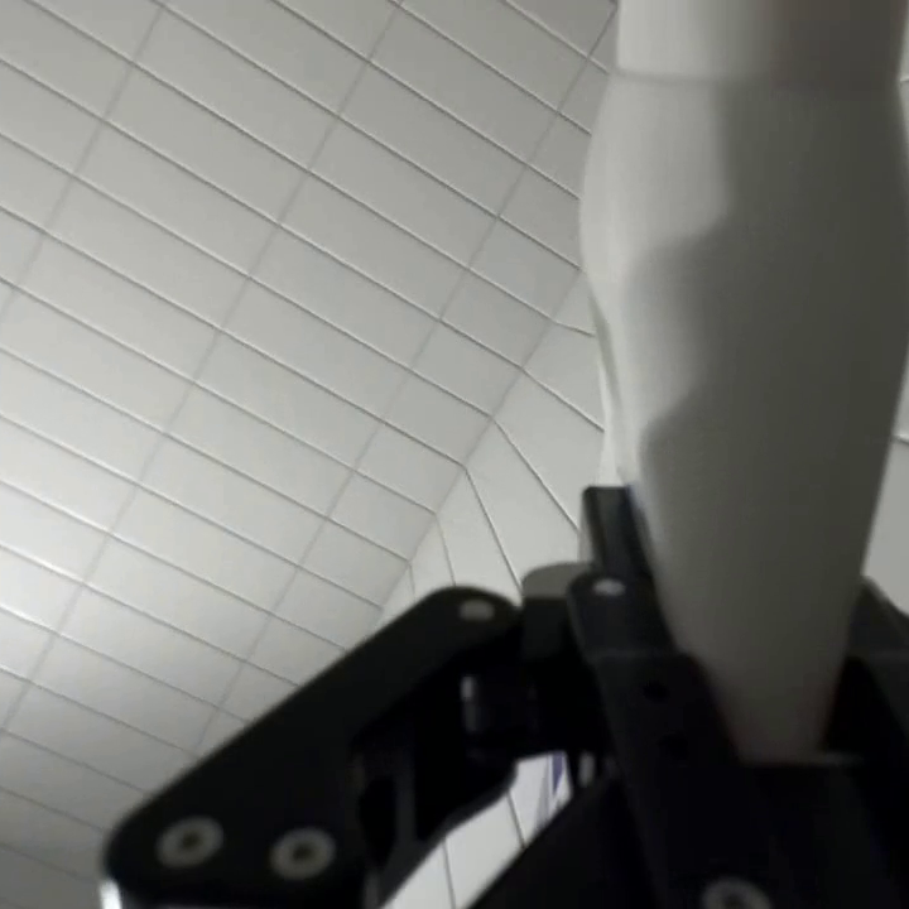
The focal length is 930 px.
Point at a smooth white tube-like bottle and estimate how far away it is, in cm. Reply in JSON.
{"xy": [750, 203], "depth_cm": 11.3}
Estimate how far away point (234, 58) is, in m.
1.008
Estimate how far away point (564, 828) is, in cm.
8.7
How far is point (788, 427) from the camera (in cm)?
11.7
